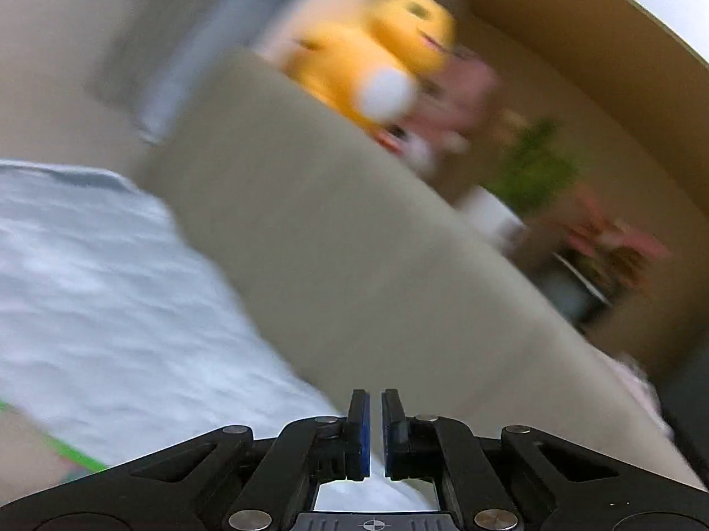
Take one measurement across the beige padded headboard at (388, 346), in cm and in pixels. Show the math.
Physical size ≈ 30.6 cm
Opposite edges: (335, 404), (486, 244)
Apparent size = √((486 - 335)² + (404 - 244)²) = 220 px
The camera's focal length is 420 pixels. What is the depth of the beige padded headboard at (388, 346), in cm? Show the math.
Depth = focal length · physical size / apparent size = 420 · 30.6 / 220 = 58.4 cm
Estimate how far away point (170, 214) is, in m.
0.645
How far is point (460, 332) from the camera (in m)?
0.536
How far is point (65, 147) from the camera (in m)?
0.735
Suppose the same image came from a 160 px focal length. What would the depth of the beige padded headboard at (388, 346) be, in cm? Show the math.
Depth = focal length · physical size / apparent size = 160 · 30.6 / 220 = 22.3 cm
